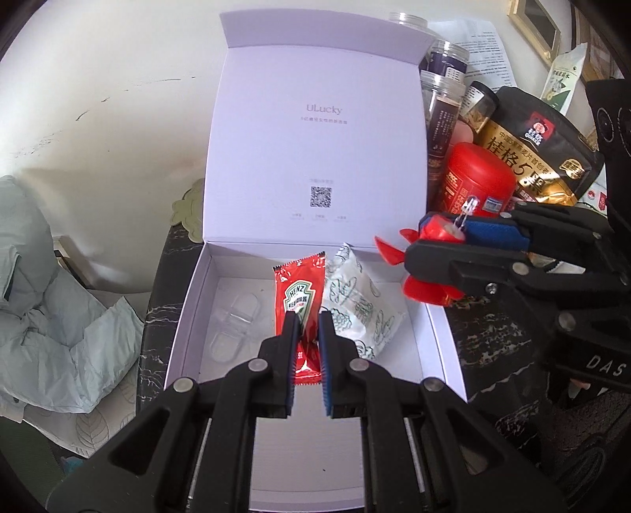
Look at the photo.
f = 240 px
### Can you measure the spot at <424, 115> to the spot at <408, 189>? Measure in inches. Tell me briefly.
approx 3.6 in

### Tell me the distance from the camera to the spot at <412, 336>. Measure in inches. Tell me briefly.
Somewhere near 8.9 in.

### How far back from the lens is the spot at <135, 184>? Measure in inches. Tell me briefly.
Approximately 14.7 in.

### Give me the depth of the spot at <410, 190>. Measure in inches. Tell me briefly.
About 8.9 in from the camera.

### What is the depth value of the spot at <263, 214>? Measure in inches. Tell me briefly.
Its depth is about 8.7 in.

